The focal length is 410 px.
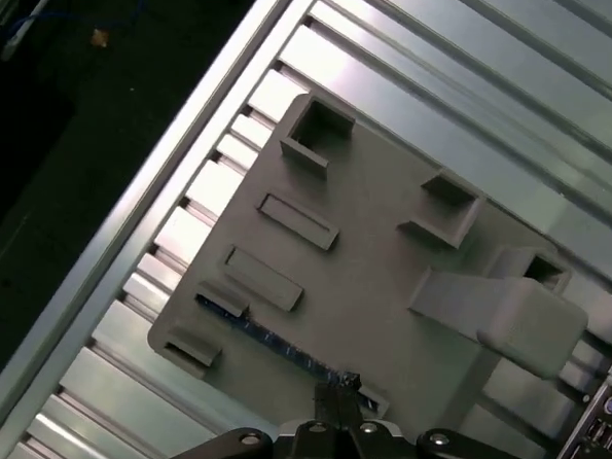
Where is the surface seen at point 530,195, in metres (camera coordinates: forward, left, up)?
(0.290, -0.161, 0.025)

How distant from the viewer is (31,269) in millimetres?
1072

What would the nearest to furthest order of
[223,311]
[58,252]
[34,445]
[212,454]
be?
[212,454]
[223,311]
[34,445]
[58,252]

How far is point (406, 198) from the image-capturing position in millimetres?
283

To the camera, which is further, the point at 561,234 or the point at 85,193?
the point at 85,193

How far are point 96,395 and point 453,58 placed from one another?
0.350m

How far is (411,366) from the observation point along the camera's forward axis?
27.7 cm

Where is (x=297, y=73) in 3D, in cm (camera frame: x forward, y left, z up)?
(29.6, 0.6, 11.2)

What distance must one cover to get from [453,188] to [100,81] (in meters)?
1.149

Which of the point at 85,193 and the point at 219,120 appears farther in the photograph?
the point at 85,193

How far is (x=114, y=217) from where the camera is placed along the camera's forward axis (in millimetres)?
288

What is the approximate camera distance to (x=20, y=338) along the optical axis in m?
1.059

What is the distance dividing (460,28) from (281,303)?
0.236 meters

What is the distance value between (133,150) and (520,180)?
3.387 feet

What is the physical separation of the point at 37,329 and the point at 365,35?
0.314 meters

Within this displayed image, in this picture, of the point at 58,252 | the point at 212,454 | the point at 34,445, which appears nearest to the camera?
the point at 212,454

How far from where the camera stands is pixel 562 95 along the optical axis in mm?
294

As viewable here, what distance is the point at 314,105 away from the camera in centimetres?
25.8

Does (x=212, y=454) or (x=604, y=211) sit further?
(x=604, y=211)

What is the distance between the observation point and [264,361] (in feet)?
0.907

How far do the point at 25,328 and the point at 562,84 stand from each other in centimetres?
125.7

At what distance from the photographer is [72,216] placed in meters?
1.083

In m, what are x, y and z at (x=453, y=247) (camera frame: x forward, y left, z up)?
(0.244, -0.089, -0.011)
